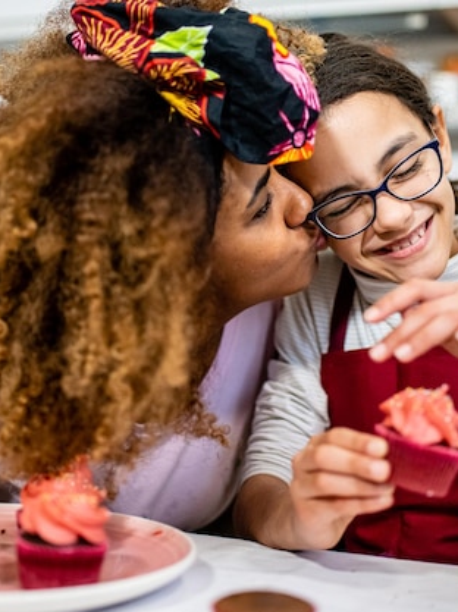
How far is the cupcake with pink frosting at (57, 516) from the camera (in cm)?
84.4
